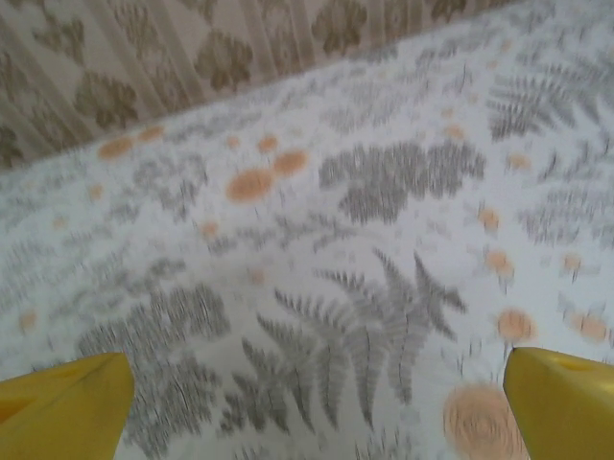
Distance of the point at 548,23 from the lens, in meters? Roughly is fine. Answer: Approximately 0.40 m.
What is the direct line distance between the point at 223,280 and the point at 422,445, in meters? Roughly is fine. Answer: roughly 0.16 m
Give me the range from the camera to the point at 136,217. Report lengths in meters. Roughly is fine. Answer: The camera is 0.32 m from the point at 136,217.
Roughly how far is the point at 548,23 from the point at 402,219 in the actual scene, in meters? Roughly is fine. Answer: About 0.32 m, straight-line.
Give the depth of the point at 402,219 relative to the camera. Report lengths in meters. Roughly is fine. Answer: 0.27 m from the camera.
